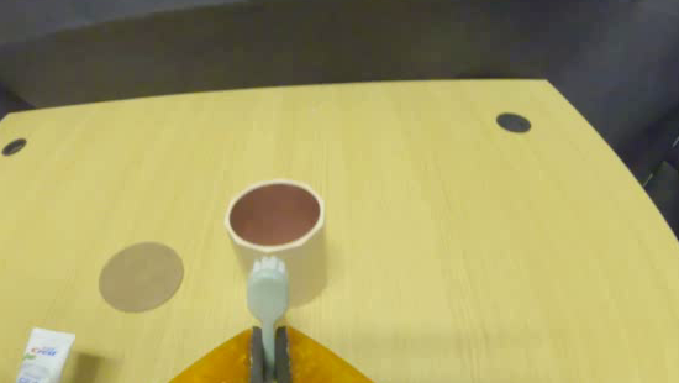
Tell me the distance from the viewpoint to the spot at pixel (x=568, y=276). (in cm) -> 32.3
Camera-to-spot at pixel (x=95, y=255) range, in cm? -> 34.2
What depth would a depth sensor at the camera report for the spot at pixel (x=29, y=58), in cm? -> 53.8
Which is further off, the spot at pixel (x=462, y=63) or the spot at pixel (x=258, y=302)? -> spot at pixel (x=462, y=63)
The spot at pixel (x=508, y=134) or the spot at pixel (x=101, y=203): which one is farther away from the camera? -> spot at pixel (x=508, y=134)
